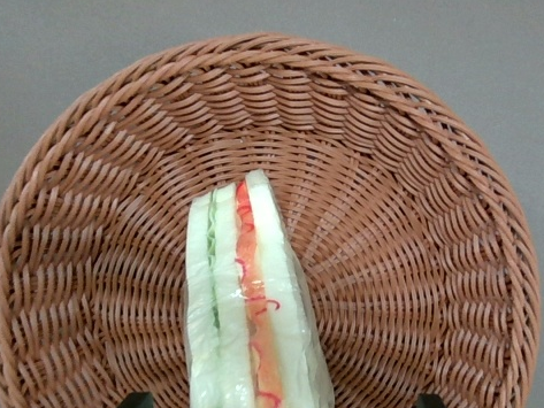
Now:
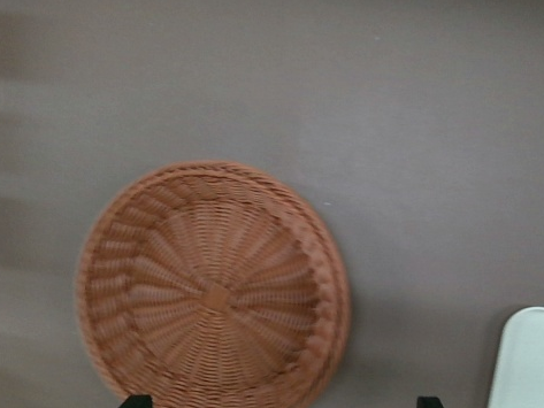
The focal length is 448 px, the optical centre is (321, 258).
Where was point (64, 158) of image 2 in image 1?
out of view
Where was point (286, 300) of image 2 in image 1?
[387, 341]
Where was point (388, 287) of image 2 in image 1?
out of view
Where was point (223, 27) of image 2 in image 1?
out of view
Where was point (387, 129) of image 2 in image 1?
out of view
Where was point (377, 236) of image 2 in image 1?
out of view
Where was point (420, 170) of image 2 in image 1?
out of view
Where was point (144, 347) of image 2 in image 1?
[102, 365]
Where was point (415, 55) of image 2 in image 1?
out of view
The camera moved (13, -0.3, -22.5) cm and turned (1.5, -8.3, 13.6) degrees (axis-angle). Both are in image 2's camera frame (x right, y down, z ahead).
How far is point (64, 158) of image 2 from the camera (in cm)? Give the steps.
Match in image 1: out of view, so can't triangulate
Estimated depth ≈ 52.1 cm
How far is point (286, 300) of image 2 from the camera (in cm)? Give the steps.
Match in image 1: (387, 341)
Lens distortion: small
Corrected for the turn = (387, 341) rotated by (-1.5, 8.3, -13.6) degrees = (475, 330)
Disparity in x = 475 - 286 = 189 px
Pixels from centre = 475 - 321 = 154 px
Depth = (focal length * move right - pixels from centre * move ahead) / disparity = (448 * 13 - 154 * (-22.5)) / 189 = (5824 - (-3465)) / 189 = 9289 / 189 = 49.1 cm
